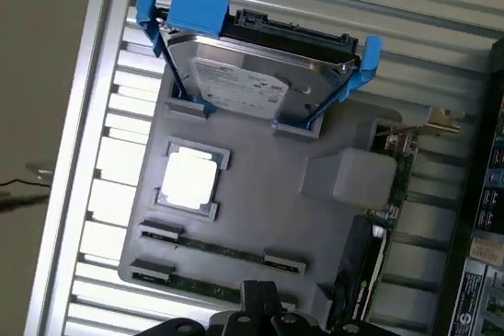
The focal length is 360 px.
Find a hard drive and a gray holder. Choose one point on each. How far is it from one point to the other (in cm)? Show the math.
Hard drive: at (240, 83), depth ≈ 23.1 cm
Gray holder: at (268, 193), depth ≈ 32.6 cm
Gap across the image ≈ 7.7 cm
Depth gap = 32.6 − 23.1 = 9.5 cm
Total distance = √(gap across the image² + depth gap²) = √(7.7² + 9.5²) = 12.2 cm
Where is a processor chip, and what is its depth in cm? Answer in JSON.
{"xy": [189, 180], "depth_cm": 31.3}
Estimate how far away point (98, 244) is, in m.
0.335
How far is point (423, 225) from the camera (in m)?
0.328
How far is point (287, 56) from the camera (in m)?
0.179
